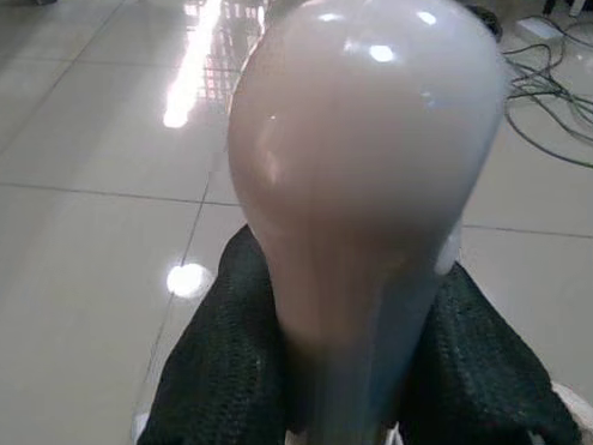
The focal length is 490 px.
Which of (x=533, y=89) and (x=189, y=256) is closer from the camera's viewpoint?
(x=189, y=256)

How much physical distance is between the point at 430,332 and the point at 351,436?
2.3 cm

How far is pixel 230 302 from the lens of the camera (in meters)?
0.066

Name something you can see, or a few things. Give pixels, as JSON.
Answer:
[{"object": "round pale knob", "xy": [363, 149]}]

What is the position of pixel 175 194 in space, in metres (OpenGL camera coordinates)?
(-0.248, 0.056, -0.996)

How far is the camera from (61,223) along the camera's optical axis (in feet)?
3.072

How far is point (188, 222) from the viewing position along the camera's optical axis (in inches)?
37.32

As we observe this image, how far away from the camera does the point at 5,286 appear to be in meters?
0.847

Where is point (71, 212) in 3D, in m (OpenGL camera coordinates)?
(-0.446, 0.019, -0.955)

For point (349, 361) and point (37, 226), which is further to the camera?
point (37, 226)

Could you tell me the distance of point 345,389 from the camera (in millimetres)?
66

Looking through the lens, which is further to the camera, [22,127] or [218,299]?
[22,127]

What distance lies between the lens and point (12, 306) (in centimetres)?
82.5

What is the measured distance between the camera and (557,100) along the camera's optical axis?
1252mm

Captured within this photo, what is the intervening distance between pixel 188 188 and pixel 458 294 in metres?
0.973

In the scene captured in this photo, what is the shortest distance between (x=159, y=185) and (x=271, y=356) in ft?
3.270

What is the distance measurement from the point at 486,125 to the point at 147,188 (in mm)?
1002

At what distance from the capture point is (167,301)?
2.738ft
